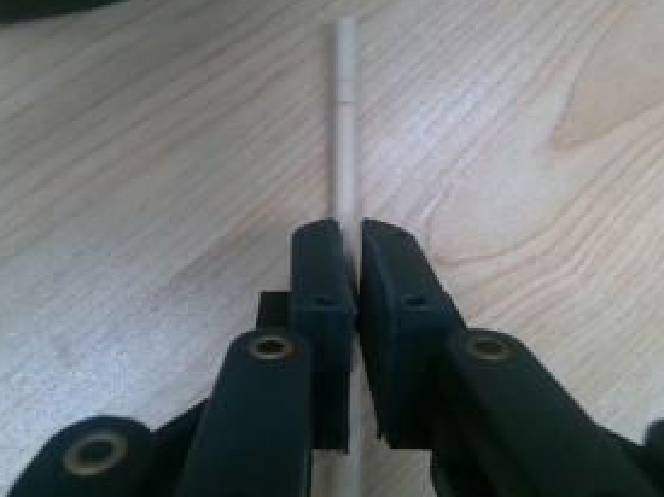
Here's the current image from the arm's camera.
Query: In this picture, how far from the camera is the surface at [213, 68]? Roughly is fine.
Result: 13 cm
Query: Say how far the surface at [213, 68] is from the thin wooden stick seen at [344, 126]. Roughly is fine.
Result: 4 cm
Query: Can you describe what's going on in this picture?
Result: A dark gripper is reaching over a light surface with a wood-grain pattern. Its two jaws are positioned around a thin, pale stick that extends away from the camera.
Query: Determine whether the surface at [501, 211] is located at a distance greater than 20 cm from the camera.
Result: nope
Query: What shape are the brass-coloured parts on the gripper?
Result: They are round, like small rings.
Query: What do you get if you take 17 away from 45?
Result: 28
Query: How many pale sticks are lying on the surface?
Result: Just one
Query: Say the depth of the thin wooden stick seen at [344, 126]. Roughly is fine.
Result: 12 cm
